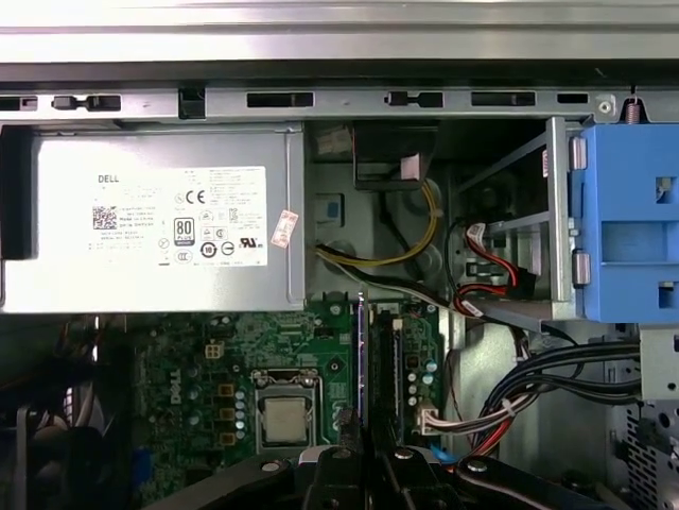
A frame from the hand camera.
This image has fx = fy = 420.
[INFO] pixel (330, 344) → pixel (448, 352) length (m): 0.093
[INFO] pixel (220, 404)/pixel (168, 243) closer to camera: pixel (168, 243)
[INFO] farther from viewpoint pixel (183, 441) vs pixel (559, 143): pixel (183, 441)
[INFO] depth to pixel (330, 344) (m): 0.321
